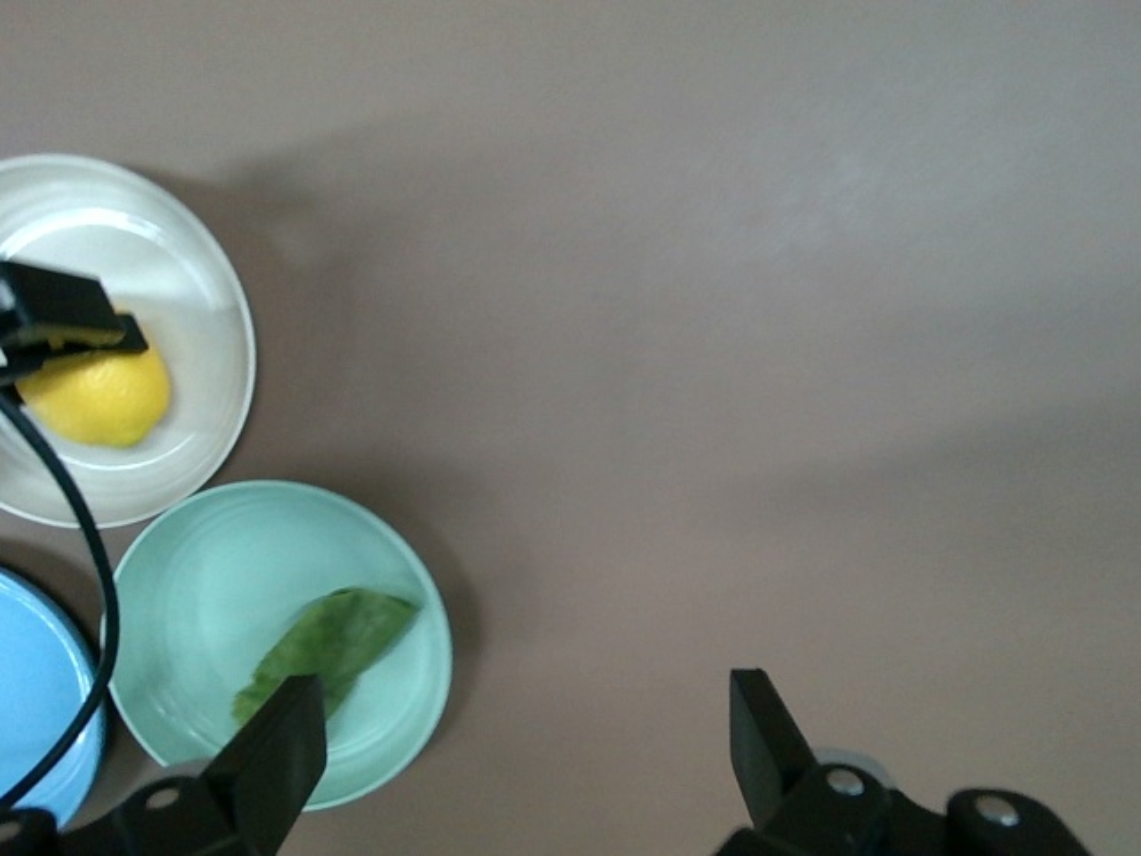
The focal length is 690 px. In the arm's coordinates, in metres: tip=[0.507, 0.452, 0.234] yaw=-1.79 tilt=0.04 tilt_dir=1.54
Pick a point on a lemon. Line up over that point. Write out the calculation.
Lemon: at (100, 400)
Spot straight below the gripper: (569, 483)
Gap right in the image ≈ -0.233 m
Gap up in the image ≈ 0.056 m
Image right, in the arm's axes = (cos(yaw), sin(yaw)) = (cos(-1.79), sin(-1.79)) = (-0.217, -0.976)
Image up, in the arm's axes = (-sin(yaw), cos(yaw)) = (0.976, -0.217)
Move = gap right · image right + gap up · image up = -0.233 · (-0.217, -0.976) + 0.056 · (0.976, -0.217) = (0.105, 0.215) m
Goal = tip + move = (0.507, 0.452) + (0.105, 0.215) = (0.612, 0.667) m
Length of the move = √(0.105² + 0.215²) = 0.239 m
Already lined up (within 0.02 m)? 0.239 ≥ 0.02, so no
